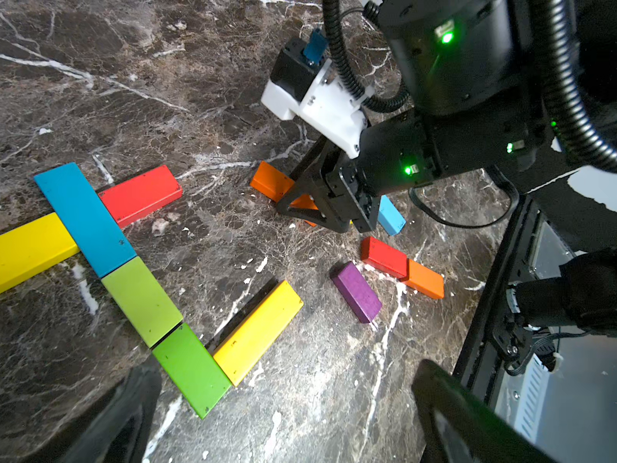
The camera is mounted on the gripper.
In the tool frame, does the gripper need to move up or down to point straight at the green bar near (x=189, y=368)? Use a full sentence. In the gripper frame, the vertical direction toward the green bar near (x=189, y=368) is down.
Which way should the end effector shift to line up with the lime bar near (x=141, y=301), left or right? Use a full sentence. Relative to my fingers, the lime bar near (x=141, y=301) is on my left.
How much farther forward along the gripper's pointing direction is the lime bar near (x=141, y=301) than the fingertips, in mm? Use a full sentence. The approach-axis offset between the TCP and the lime bar near (x=141, y=301) is 90 mm.
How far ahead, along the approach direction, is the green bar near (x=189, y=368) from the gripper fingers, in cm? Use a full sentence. Projected onto the approach axis, the distance from the fingertips to the green bar near (x=189, y=368) comes to 6.7 cm.
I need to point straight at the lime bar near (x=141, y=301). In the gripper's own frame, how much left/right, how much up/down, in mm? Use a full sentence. To line the gripper up with the lime bar near (x=141, y=301) in its own frame, it should move 107 mm left and 51 mm down.
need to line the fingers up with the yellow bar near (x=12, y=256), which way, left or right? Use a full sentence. To bring the tool in line with the yellow bar near (x=12, y=256), nudge it left.
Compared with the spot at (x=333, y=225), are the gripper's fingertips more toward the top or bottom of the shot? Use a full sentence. The gripper's fingertips are nearer the bottom of the shot than the spot at (x=333, y=225).
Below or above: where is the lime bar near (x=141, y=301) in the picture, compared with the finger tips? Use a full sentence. In the picture, the lime bar near (x=141, y=301) is above the finger tips.
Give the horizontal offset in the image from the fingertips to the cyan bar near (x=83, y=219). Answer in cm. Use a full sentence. The side-to-side move that centers the gripper on the cyan bar near (x=83, y=219) is 15.3 cm left.
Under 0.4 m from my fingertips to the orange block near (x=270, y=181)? yes
